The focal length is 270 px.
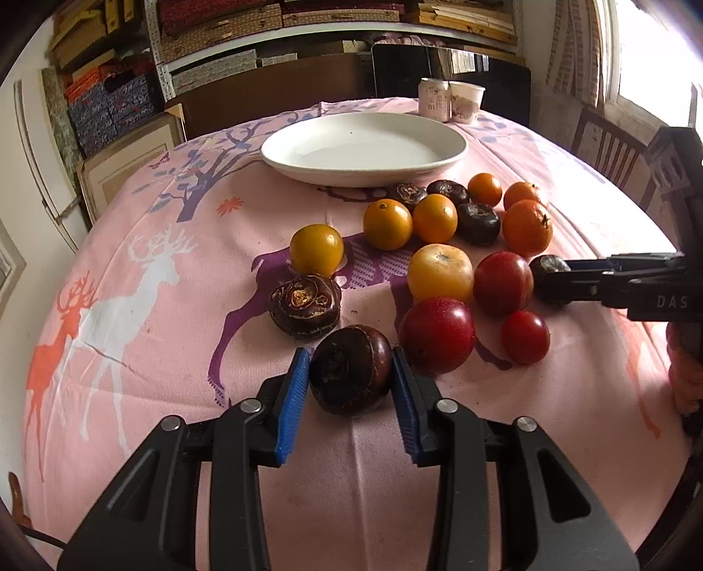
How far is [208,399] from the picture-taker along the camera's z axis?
132mm

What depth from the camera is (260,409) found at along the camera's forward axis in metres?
0.076

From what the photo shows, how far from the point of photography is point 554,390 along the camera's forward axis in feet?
0.367

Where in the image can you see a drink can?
[434,99]

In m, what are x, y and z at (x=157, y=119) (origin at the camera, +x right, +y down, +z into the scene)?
(-0.818, -0.729, 0.770)

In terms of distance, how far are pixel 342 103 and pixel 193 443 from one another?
0.710m

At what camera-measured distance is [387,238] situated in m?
0.184

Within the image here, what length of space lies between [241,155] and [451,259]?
37.5cm

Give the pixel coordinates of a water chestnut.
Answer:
[350,370]

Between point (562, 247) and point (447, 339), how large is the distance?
0.181 meters

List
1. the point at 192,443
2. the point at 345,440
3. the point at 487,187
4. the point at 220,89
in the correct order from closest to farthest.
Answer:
1. the point at 192,443
2. the point at 345,440
3. the point at 487,187
4. the point at 220,89

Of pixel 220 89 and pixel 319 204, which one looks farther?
pixel 220 89

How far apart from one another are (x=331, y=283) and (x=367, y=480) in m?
0.112

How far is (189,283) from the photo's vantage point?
0.194m

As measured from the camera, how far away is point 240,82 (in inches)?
33.03

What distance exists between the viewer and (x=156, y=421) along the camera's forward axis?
120mm

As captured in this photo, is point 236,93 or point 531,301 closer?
point 531,301

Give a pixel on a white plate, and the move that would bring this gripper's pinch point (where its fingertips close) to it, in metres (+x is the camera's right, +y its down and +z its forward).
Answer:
(364, 149), offset (0.022, -0.222, 0.197)

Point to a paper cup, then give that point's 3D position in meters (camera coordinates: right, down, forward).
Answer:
[466, 101], at (0.228, -0.359, 0.390)

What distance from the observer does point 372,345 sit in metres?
0.109

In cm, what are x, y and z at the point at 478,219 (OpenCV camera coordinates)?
(10.3, -5.5, 19.1)
